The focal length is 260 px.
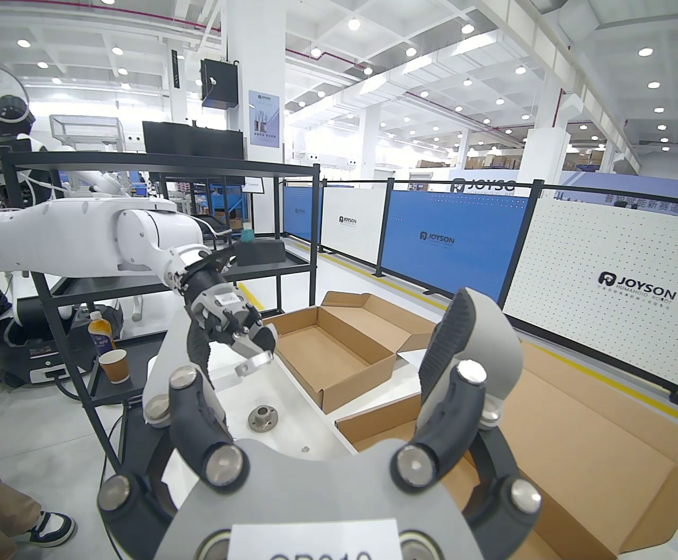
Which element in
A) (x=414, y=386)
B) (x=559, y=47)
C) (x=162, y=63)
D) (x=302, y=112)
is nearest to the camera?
(x=414, y=386)

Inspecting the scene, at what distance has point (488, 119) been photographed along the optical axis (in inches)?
213.50

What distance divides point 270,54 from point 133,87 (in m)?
4.652

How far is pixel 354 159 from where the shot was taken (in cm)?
585.6

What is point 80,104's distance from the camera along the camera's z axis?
162.68 inches

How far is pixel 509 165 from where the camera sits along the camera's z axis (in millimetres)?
5501

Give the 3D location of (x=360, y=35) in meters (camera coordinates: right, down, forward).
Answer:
(0.386, -3.156, 3.214)

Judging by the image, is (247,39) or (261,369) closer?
(261,369)

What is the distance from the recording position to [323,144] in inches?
232.57

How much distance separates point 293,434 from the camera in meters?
0.423

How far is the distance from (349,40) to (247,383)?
14.588ft

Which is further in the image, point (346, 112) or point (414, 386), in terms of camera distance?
point (346, 112)

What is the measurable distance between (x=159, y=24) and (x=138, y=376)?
4.248 metres

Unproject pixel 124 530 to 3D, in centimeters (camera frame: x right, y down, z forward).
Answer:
(-4.5, 5.6, 4.9)

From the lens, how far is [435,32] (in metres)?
3.160

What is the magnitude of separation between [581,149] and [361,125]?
4.913 meters

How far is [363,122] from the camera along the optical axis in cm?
537.4
